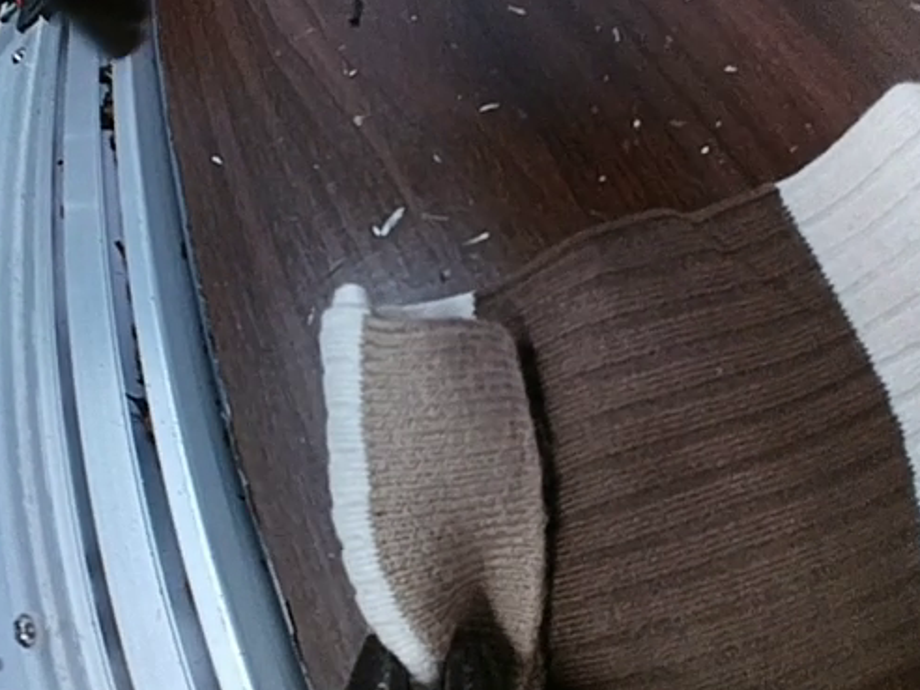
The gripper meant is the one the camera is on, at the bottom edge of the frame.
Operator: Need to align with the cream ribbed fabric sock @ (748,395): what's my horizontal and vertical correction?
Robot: 51 millimetres to the right / 39 millimetres up
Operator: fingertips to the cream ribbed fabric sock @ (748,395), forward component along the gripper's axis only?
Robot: 17 millimetres
